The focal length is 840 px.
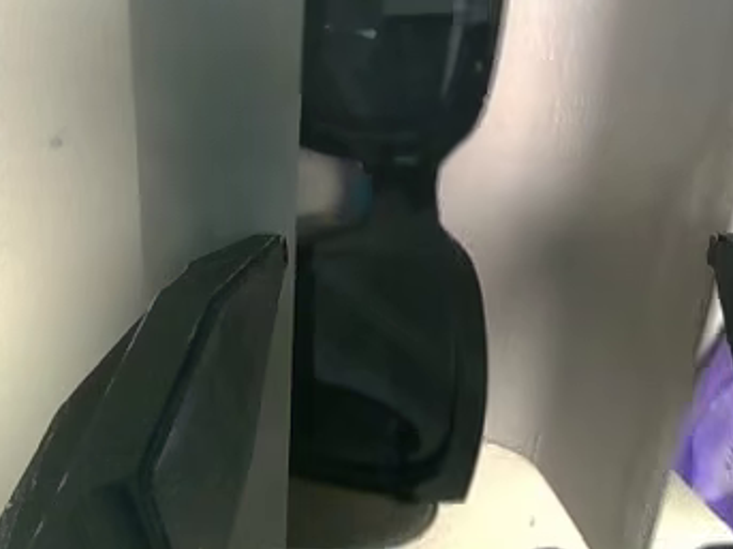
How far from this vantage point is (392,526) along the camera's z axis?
0.17 m

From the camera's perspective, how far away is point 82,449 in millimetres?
81

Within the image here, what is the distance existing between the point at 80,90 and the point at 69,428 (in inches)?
2.63

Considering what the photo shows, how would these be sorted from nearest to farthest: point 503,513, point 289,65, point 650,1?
point 289,65 < point 650,1 < point 503,513

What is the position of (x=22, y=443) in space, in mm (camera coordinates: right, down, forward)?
(-62, 30, 160)

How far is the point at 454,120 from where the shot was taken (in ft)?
0.43

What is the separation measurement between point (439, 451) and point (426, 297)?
0.03m

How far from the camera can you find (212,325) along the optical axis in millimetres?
97

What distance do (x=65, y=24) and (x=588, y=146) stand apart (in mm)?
95

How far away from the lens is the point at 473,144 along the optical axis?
16.4cm

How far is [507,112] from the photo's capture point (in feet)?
0.54

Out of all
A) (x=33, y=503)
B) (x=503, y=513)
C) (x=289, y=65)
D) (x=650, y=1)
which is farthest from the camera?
(x=503, y=513)

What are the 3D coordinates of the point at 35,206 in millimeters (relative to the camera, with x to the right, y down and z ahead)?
(-53, -11, 139)

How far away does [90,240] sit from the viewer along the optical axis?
0.476ft

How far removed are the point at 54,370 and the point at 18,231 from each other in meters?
0.03

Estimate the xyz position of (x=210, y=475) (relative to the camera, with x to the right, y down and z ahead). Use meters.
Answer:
(-0.017, 0.021, 0.095)

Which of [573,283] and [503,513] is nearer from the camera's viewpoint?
[573,283]

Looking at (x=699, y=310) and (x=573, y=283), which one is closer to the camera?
(x=699, y=310)

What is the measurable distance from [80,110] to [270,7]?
41 millimetres

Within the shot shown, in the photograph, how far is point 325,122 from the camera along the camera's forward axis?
0.13 metres

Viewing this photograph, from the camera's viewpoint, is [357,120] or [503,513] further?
[503,513]

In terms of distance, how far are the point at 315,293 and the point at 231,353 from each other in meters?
0.05

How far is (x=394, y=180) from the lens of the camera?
13.5 centimetres
